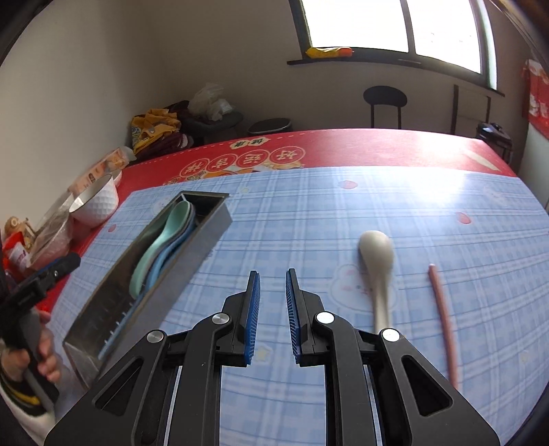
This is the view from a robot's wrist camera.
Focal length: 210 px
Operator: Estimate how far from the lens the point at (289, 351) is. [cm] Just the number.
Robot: 15
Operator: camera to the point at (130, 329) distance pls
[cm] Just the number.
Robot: 14
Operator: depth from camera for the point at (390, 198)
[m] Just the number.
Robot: 0.26
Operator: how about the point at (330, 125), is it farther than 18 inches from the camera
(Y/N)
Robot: Y
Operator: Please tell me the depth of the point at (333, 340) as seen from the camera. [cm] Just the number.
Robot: 6
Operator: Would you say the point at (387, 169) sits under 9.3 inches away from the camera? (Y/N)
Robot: N
